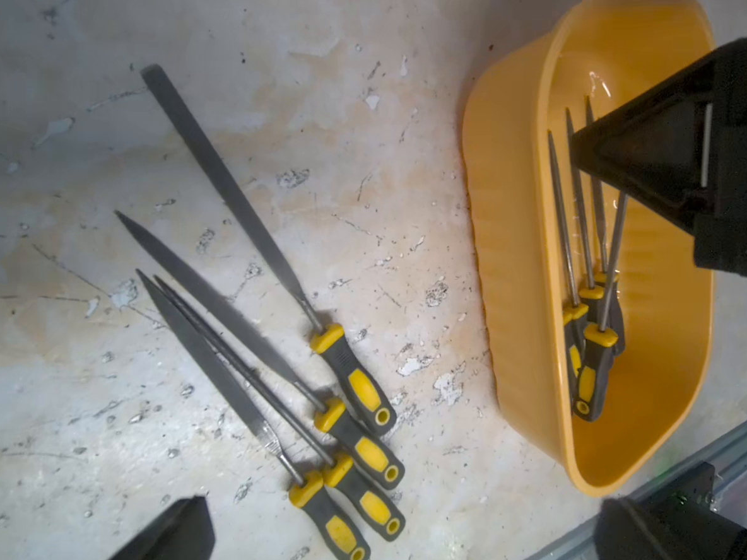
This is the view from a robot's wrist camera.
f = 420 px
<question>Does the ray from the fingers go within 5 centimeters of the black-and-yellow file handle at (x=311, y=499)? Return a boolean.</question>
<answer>false</answer>
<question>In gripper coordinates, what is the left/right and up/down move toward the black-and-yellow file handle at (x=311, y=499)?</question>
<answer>left: 1.9 inches and down: 3.6 inches</answer>
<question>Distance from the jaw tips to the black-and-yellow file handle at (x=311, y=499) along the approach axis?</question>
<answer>roughly 2.9 inches</answer>
